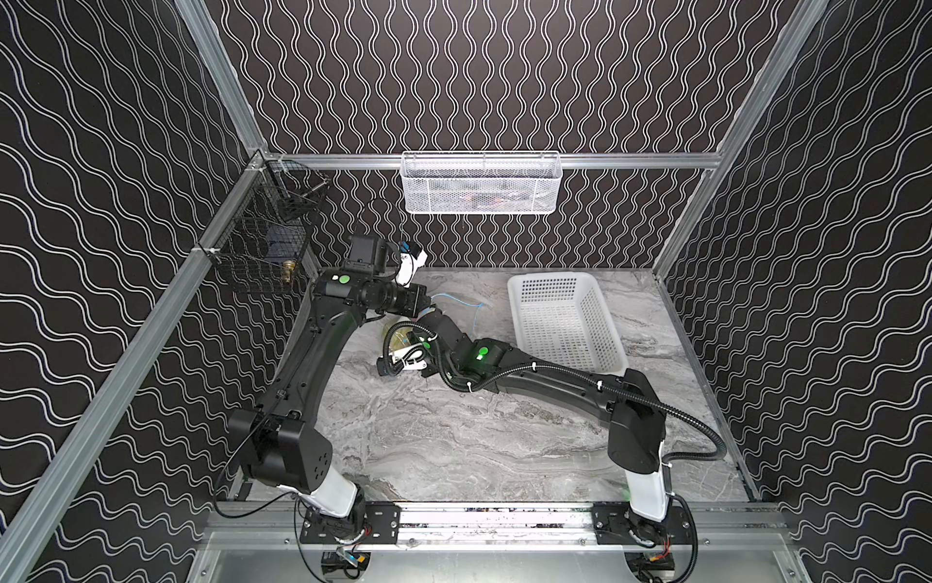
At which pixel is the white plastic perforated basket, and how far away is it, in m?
(562, 319), 1.096 m
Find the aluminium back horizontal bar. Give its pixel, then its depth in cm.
(271, 160), 92.5 cm
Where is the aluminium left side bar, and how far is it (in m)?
(182, 280), 0.666 m
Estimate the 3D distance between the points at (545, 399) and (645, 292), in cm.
80.7
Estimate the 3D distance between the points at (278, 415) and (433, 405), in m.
0.533
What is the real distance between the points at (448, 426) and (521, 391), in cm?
40.3
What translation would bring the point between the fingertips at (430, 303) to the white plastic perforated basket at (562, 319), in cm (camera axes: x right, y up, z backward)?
36.9, -4.3, -30.2
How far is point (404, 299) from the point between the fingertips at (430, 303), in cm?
11.0
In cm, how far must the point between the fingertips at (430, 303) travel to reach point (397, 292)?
12.9
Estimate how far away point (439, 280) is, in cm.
120.4
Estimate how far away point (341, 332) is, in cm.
52.1
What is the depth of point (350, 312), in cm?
52.8
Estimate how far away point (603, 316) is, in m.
0.996
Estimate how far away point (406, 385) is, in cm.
96.9
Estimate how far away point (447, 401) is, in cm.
93.7
